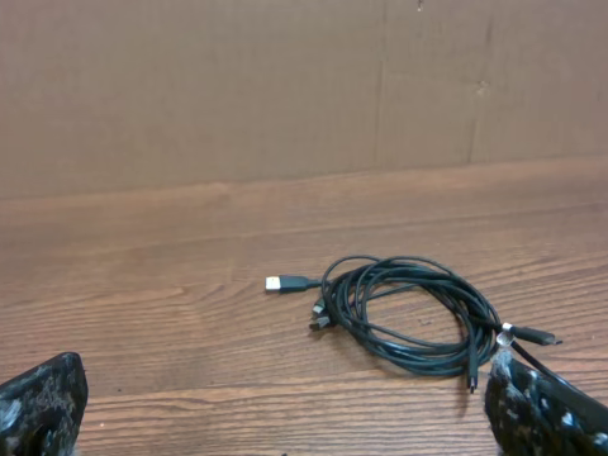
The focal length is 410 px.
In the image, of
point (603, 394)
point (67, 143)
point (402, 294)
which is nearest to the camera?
point (603, 394)

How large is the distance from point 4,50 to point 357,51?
446 millimetres

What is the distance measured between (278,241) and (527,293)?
0.25 m

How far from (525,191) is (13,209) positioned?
69.5cm

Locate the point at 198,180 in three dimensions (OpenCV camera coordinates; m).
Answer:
(-0.156, -0.070, 0.600)

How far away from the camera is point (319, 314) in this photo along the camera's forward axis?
338 millimetres

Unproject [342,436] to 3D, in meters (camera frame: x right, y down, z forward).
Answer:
(0.024, 0.132, 0.259)

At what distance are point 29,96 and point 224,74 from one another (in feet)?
0.84

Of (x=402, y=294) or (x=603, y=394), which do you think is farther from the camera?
(x=402, y=294)

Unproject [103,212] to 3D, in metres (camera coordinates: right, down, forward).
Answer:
(-0.268, -0.021, 0.538)

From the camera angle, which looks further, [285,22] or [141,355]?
[285,22]

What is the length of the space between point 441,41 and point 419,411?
0.47m

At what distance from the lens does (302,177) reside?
60.9 centimetres

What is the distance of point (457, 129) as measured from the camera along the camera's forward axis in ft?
2.00

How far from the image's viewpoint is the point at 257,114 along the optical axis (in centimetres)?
56.7

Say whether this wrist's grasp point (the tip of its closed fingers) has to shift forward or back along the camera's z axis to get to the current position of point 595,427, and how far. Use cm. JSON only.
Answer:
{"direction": "back", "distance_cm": 3.2}

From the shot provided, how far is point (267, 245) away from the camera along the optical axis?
1.494ft

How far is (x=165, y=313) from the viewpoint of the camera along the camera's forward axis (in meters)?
0.36

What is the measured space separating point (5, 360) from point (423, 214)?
1.450ft

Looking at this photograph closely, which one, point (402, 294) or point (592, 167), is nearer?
point (402, 294)

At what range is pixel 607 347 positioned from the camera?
0.32 meters

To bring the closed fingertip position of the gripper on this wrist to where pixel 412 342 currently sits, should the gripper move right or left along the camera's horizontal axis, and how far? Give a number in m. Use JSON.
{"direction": "right", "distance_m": 0.088}

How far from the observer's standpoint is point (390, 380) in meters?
0.29

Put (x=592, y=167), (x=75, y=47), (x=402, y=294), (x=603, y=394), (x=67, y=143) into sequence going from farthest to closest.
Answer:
(x=592, y=167), (x=67, y=143), (x=75, y=47), (x=402, y=294), (x=603, y=394)

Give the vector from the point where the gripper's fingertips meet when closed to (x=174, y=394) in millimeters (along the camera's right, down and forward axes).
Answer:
(-88, 85, 194)

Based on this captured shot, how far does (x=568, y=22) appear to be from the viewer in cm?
55.6

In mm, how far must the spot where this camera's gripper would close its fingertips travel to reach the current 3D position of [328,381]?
215
